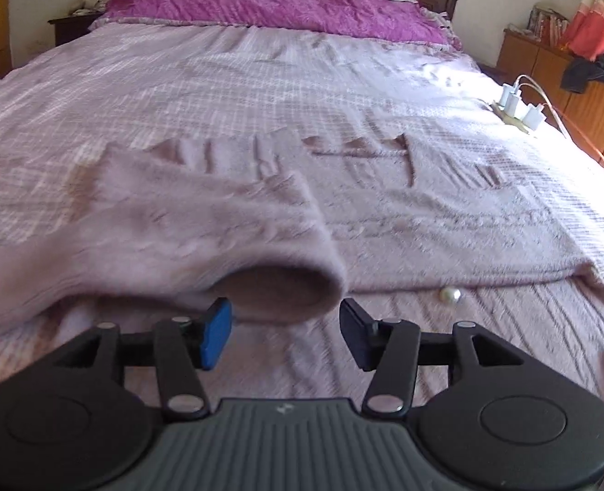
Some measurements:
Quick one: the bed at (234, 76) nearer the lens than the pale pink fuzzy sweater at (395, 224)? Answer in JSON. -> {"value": false}
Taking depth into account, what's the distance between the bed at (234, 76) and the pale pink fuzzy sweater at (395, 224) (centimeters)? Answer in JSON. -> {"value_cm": 41.9}
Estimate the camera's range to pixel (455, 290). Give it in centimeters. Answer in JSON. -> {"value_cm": 22.1}
